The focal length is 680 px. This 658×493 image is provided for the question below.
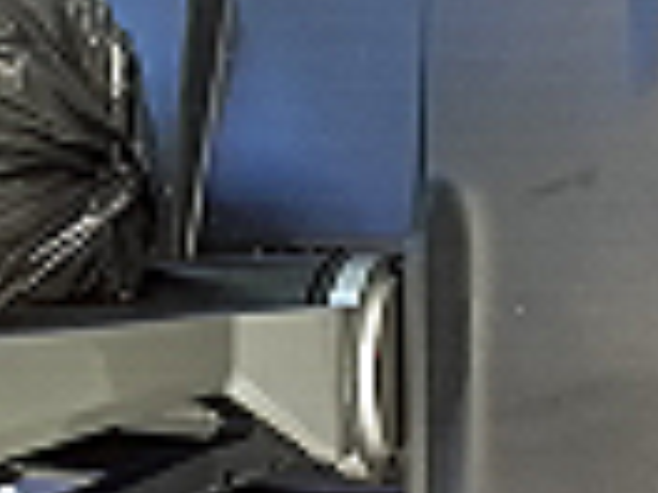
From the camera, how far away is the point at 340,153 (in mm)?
467

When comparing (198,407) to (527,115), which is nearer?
(198,407)

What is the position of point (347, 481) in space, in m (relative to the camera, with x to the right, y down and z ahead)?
(0.013, 0.156, 0.447)

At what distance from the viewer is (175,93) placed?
502mm

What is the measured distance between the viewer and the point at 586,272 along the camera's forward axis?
382 mm

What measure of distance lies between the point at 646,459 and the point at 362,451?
156 mm

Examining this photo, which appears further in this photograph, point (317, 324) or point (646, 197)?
point (646, 197)

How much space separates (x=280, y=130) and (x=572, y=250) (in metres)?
0.22

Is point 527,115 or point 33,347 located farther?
point 527,115

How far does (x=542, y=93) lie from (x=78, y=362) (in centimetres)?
30.5

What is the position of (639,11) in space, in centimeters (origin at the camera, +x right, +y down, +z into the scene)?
(18.0, -13.7, 38.1)

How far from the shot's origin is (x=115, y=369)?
0.23m

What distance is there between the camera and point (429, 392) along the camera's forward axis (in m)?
0.41

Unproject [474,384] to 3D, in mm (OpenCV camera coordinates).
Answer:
(87, 82, 398)

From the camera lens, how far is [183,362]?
25.6 centimetres

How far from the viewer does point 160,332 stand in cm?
24.4

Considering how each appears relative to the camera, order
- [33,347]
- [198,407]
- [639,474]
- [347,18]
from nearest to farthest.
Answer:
1. [33,347]
2. [198,407]
3. [639,474]
4. [347,18]

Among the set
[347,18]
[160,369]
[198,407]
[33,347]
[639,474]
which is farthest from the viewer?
[347,18]

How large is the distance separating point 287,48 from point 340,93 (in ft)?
0.20

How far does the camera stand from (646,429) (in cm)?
36.4

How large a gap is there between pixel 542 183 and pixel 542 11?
106 mm

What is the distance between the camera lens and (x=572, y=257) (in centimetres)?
38.6

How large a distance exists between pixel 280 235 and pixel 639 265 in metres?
0.23
